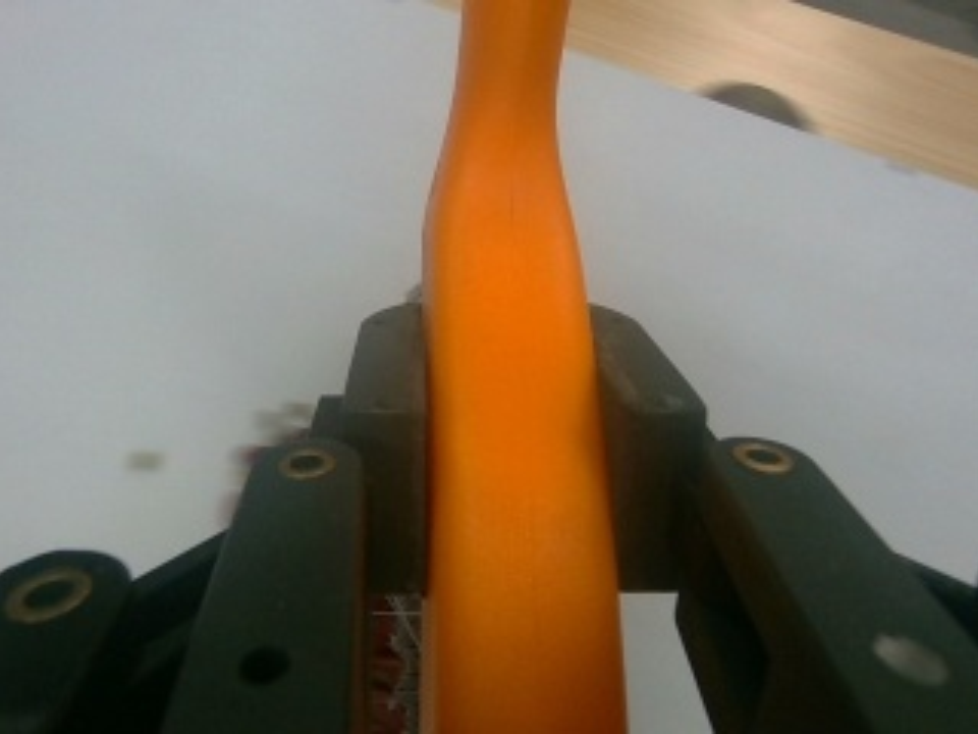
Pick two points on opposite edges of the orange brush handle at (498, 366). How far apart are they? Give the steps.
Actual size ~ 2.2 cm
Edge pixels: (429, 366), (594, 366)
Size in the image = 594 - 429 = 165 px
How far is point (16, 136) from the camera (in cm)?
22.5
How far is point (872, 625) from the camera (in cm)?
5.1
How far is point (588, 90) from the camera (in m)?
0.25
